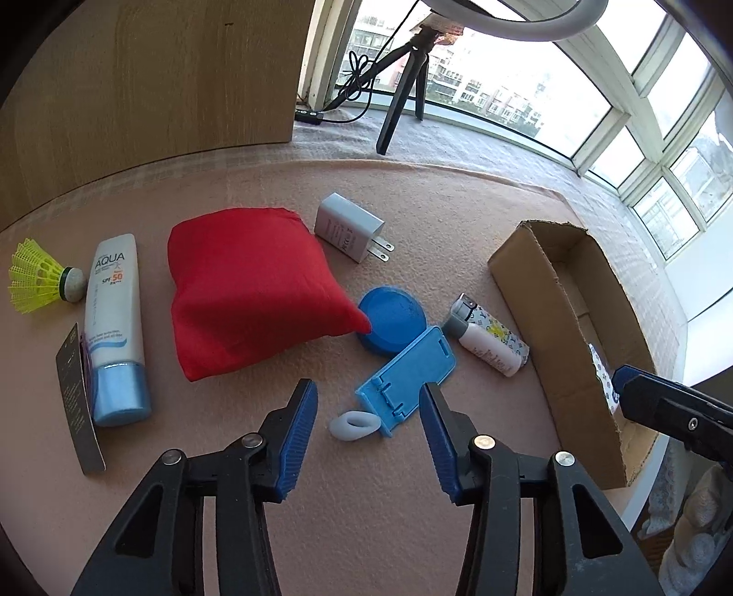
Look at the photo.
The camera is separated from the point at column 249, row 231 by 159mm.
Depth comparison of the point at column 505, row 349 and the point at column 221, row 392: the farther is the point at column 505, row 349.
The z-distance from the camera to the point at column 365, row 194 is 263mm.
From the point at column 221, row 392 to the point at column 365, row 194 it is 219mm.
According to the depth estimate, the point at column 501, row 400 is 198mm from the camera.
